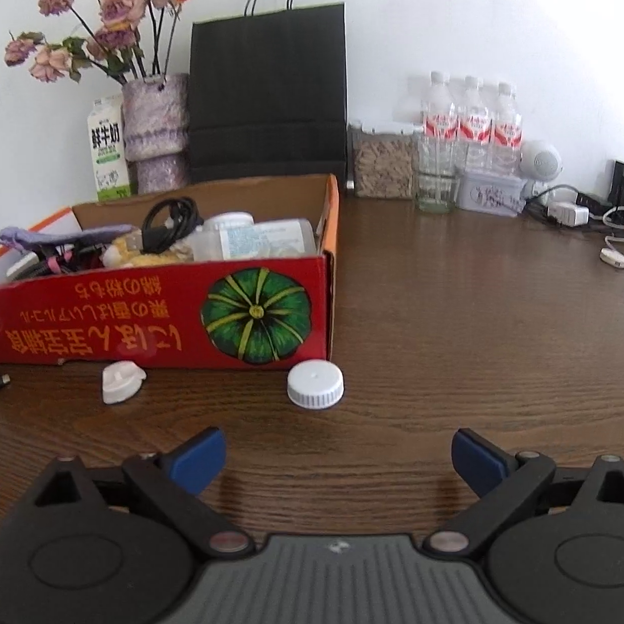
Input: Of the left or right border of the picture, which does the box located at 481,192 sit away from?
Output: Left
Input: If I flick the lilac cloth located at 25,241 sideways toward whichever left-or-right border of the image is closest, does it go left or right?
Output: Left
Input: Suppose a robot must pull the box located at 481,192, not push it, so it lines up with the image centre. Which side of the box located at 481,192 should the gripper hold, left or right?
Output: Left
